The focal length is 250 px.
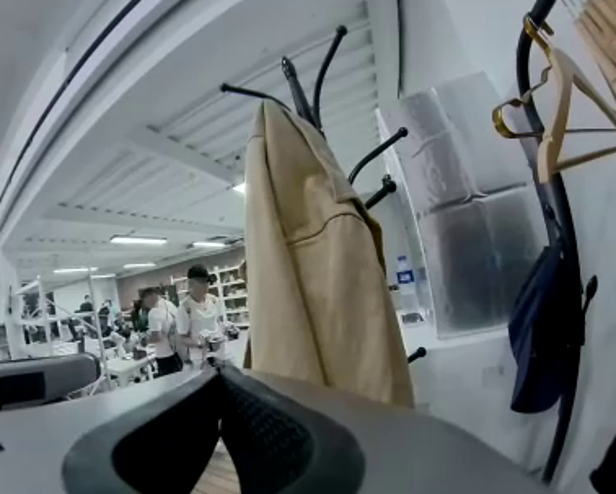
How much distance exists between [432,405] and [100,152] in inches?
86.45

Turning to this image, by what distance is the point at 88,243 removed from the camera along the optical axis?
9.971ft

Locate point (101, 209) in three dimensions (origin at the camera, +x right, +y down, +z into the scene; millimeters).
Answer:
(-2840, -552, 2620)

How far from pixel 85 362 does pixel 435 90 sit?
0.944 meters

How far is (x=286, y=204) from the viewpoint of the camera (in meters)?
0.257

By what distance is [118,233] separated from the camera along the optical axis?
10.557 feet

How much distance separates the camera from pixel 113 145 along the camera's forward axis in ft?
4.173

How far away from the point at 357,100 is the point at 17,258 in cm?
510.1

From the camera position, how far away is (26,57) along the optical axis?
1.399 m

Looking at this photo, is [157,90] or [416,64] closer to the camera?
[157,90]

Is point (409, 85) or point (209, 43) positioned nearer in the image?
point (209, 43)

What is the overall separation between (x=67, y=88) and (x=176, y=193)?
207.4cm

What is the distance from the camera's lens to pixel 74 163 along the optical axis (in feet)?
3.972

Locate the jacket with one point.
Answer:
(313, 250)

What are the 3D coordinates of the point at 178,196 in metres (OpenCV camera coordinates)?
(-1.793, -0.736, 3.097)

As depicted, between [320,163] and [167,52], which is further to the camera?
[167,52]

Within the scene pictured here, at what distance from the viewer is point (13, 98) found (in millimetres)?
1703

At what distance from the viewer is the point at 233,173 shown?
9.216 ft
